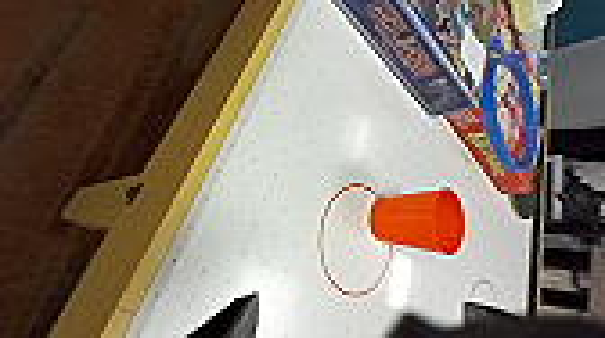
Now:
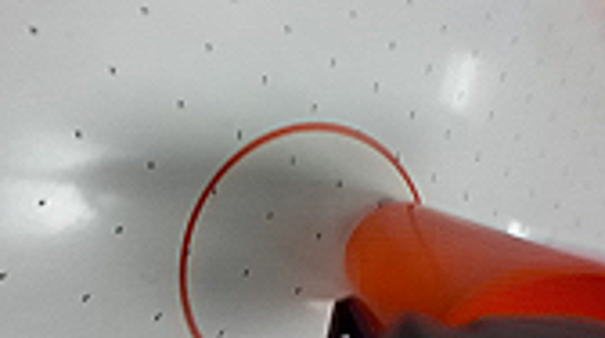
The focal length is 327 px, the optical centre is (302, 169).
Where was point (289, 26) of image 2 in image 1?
[349, 144]
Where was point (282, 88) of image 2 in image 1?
[347, 168]
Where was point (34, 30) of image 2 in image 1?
[281, 144]
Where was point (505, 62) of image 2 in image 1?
[416, 159]
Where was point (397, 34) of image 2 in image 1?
[381, 147]
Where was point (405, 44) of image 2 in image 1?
[383, 151]
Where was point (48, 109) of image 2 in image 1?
[285, 173]
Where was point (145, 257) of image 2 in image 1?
[308, 232]
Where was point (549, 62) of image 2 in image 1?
[430, 160]
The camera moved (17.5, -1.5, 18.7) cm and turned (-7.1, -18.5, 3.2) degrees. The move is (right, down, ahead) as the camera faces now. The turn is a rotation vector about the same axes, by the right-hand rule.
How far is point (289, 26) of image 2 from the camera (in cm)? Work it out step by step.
Same point in image 1: (349, 144)
Lens distortion: small
With the camera's turn undone = (349, 144) rotated by (7.1, 18.5, -3.2) degrees = (466, 91)
Shift in x = 466 - 289 = 177 px
Pixels from centre = 466 - 302 = 164 px
Depth = (focal length · move right - pixels from centre · move ahead) / shift = (327 · 17.5 - 164 · 18.7) / 177 = (5722.5 - 3066.8) / 177 = 2655.7 / 177 = 15.0 cm
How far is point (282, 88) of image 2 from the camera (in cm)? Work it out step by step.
Same point in image 1: (347, 168)
Lens distortion: small
With the camera's turn undone = (347, 168) rotated by (7.1, 18.5, -3.2) degrees = (464, 119)
Shift in x = 464 - 282 = 182 px
Pixels from centre = 464 - 302 = 162 px
Depth = (focal length · move right - pixels from centre · move ahead) / shift = (327 · 17.5 - 162 · 18.7) / 182 = (5722.5 - 3029.4) / 182 = 2693.1 / 182 = 14.8 cm
